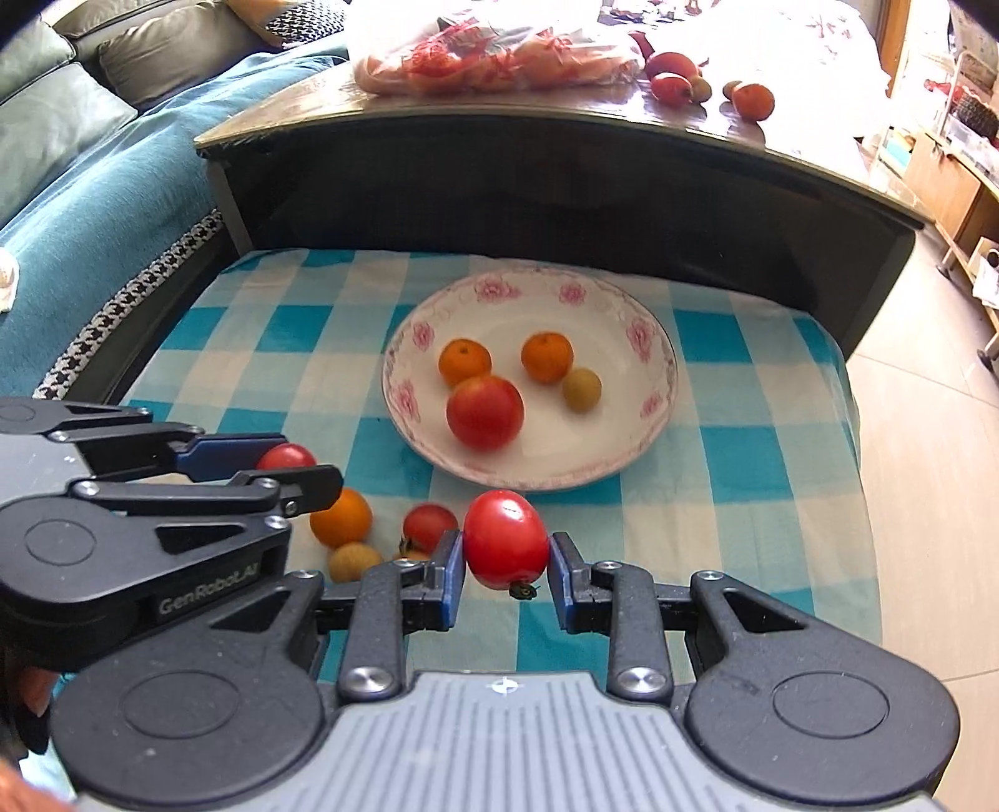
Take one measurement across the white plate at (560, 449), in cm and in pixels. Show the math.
Physical size ≈ 17.7 cm
Opposite edges: (383, 370), (676, 388)
Apparent size = √((676 - 383)² + (388 - 370)²) = 294 px
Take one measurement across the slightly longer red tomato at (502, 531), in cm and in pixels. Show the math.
Physical size ≈ 2.9 cm
Opposite edges: (492, 491), (515, 584)
Apparent size = √((515 - 492)² + (584 - 491)²) = 96 px
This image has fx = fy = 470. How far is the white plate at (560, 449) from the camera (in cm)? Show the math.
Depth = focal length · physical size / apparent size = 470 · 17.7 / 294 = 28.3 cm
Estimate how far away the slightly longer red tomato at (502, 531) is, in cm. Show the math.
Depth = focal length · physical size / apparent size = 470 · 2.9 / 96 = 14.2 cm
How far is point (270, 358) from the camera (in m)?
0.330
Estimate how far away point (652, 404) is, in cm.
26.6
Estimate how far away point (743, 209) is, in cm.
28.5
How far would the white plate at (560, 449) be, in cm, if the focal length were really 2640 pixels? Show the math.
Depth = focal length · physical size / apparent size = 2640 · 17.7 / 294 = 158.9 cm
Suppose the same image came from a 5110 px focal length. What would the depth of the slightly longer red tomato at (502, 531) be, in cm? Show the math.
Depth = focal length · physical size / apparent size = 5110 · 2.9 / 96 = 154.4 cm
